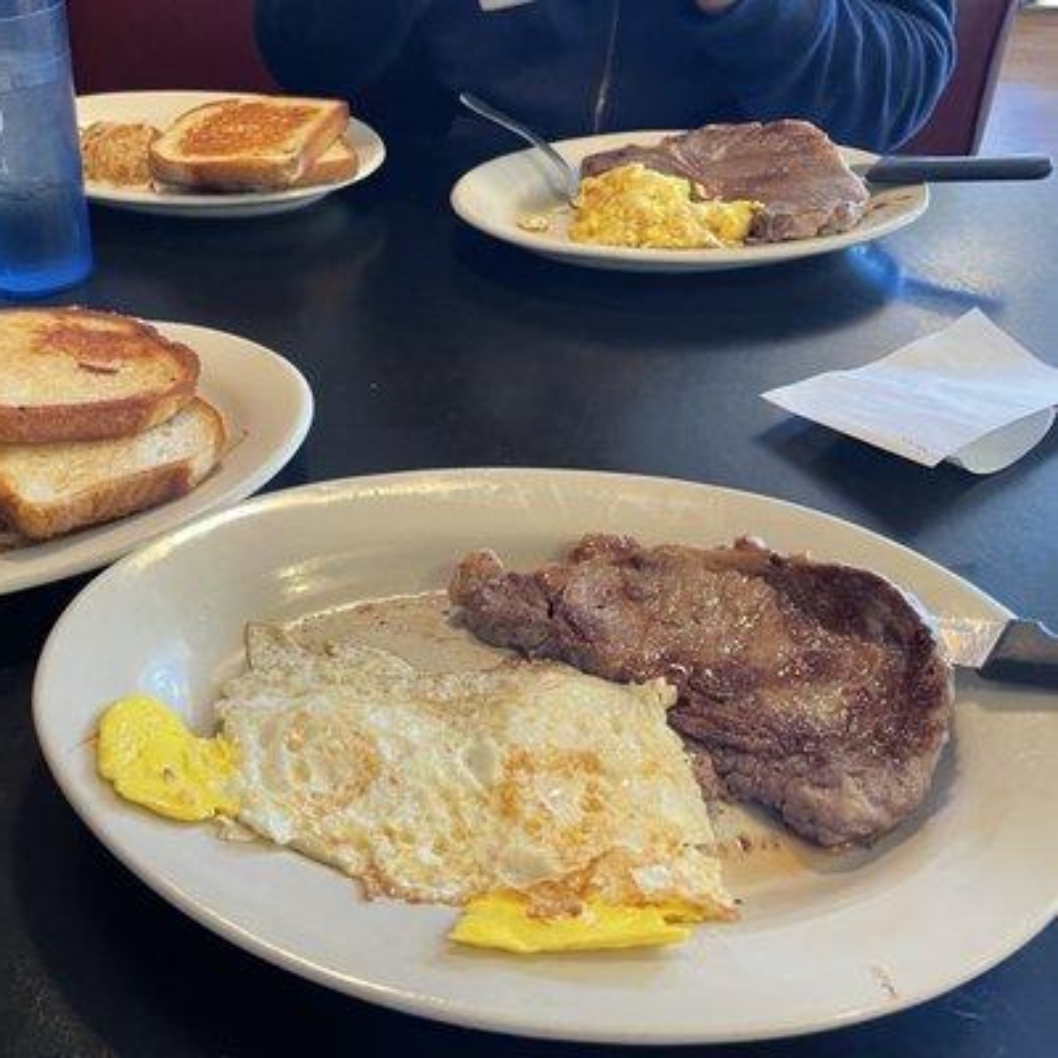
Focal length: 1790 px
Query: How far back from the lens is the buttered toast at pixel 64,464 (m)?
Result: 0.681 meters or so.
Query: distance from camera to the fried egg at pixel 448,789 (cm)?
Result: Roughly 54.8 centimeters.
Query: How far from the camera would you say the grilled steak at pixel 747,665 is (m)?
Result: Estimated at 0.595 meters.
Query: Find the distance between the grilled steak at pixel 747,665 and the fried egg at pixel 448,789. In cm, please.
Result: They're about 11.7 centimeters apart.
